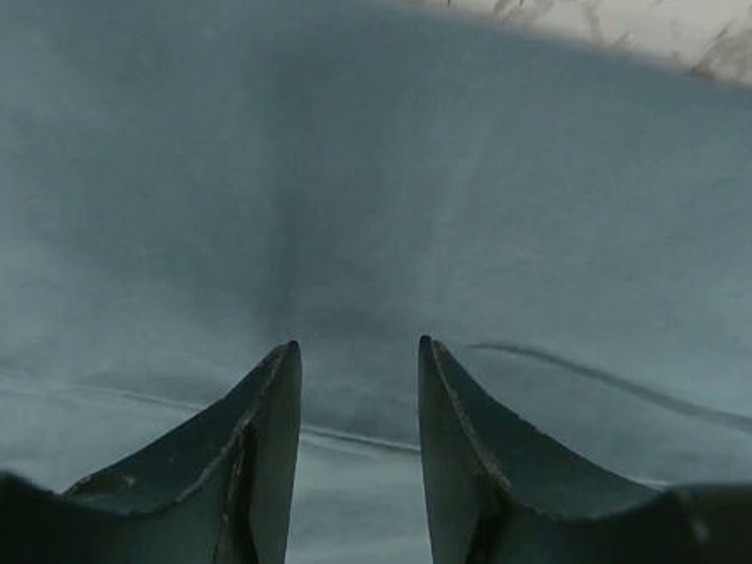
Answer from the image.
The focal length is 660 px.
Measure how far the cloth at pixel 121,170 is from the gripper's fingertips. Measure in mm. No need to be exact. -> ~69 millimetres
